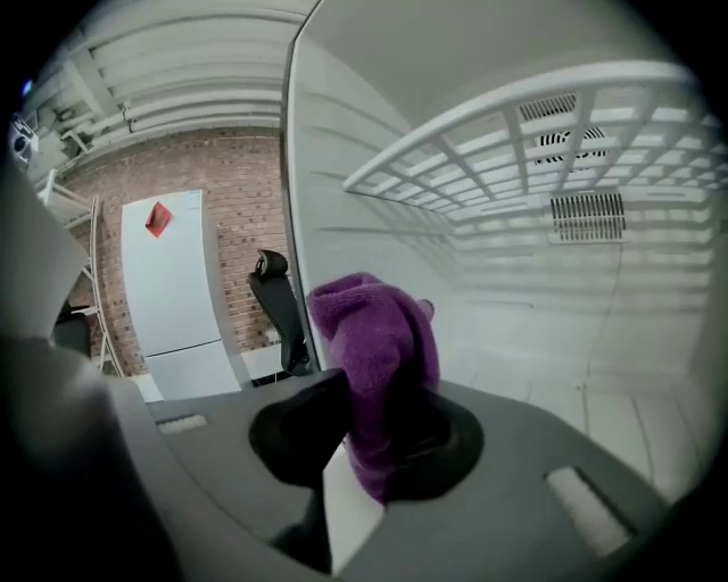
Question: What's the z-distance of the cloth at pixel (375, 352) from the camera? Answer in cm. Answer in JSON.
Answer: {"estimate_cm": 8.6}

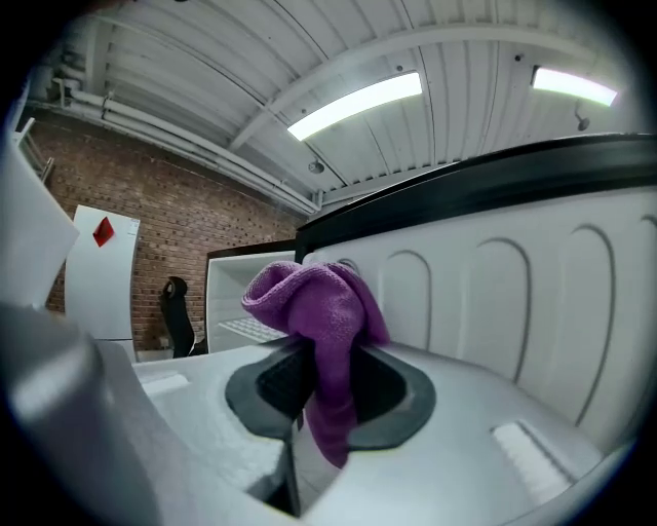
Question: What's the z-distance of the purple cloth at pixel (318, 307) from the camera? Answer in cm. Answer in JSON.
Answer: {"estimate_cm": 9.2}

